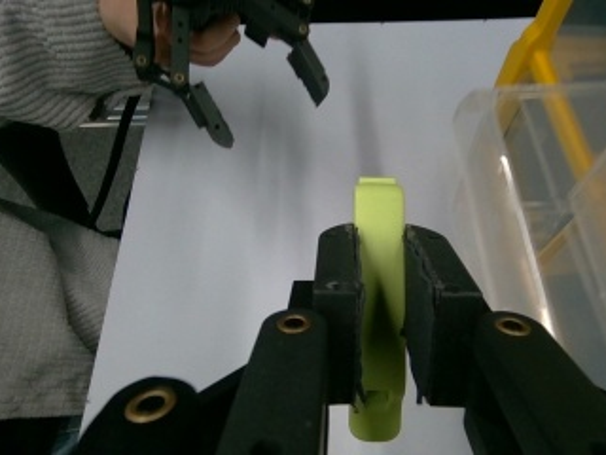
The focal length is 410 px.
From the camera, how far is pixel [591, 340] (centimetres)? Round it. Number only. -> 22
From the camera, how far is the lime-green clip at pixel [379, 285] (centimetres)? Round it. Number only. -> 10
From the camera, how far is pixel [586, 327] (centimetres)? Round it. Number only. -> 23
